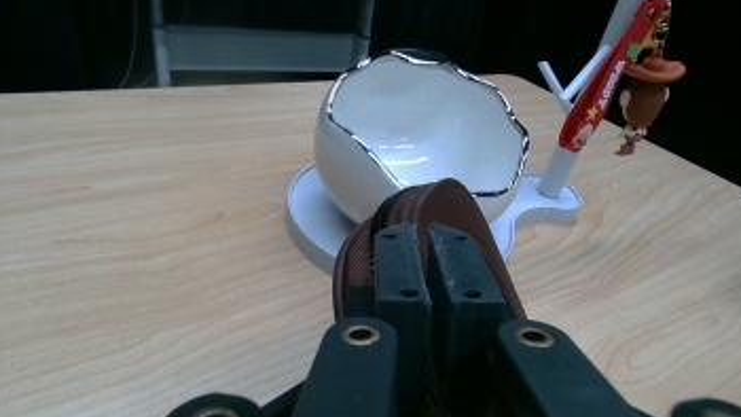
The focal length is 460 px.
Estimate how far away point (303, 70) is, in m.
1.861
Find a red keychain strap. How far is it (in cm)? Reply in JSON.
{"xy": [587, 113], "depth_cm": 31.9}
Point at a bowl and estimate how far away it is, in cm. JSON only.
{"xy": [416, 123], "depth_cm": 34.1}
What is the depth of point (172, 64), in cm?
162.7
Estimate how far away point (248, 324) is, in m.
0.250
